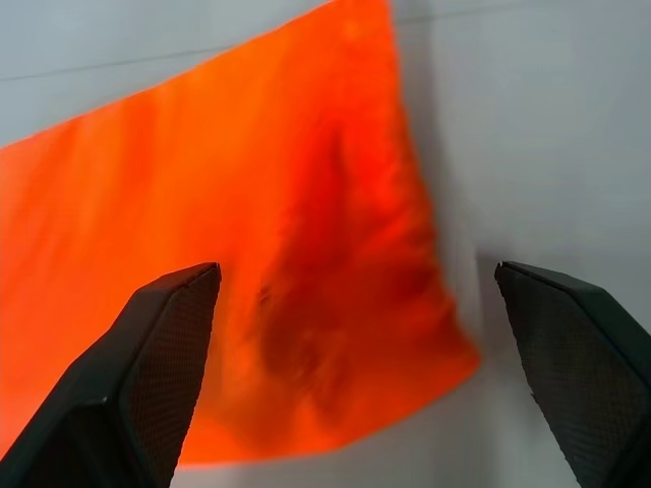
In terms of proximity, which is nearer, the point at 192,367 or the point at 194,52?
the point at 192,367

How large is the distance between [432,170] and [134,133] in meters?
0.13

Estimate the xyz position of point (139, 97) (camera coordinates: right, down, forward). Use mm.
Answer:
(-84, -68, 179)

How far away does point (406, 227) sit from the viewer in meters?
0.12

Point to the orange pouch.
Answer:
(235, 254)

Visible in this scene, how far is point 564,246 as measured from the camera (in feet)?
0.36

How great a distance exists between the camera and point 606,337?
64 millimetres

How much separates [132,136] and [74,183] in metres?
0.03

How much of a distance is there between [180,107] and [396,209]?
4.30 inches

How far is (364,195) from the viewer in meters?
0.12

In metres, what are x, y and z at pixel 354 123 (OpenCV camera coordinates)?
(0.009, -0.040, 0.131)

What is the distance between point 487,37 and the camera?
13.8cm

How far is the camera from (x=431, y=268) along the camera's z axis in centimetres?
11.5

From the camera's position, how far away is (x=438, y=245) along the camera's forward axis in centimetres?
11.8

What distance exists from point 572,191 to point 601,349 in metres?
0.06

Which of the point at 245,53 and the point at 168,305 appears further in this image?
the point at 245,53

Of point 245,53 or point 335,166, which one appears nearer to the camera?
point 335,166

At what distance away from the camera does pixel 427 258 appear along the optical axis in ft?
0.38
